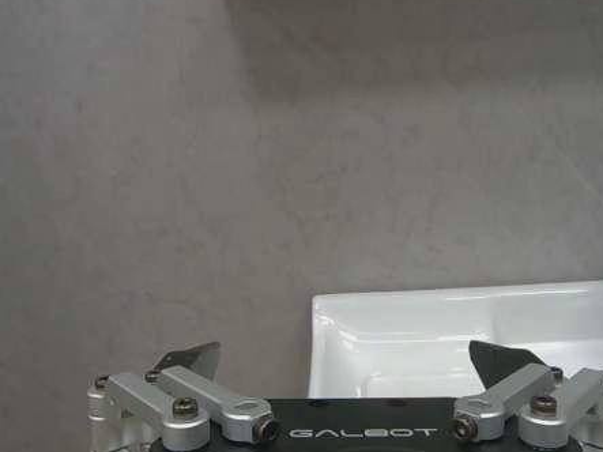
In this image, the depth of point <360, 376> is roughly 59.4 cm.
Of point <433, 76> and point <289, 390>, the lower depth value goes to point <433, 76>.
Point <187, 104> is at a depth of 60.5 cm.
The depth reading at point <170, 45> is 58.8 cm.
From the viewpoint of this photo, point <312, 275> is 65.8 cm away.
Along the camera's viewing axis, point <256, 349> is 69.4 cm out.
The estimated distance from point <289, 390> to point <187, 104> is 38.6 cm.
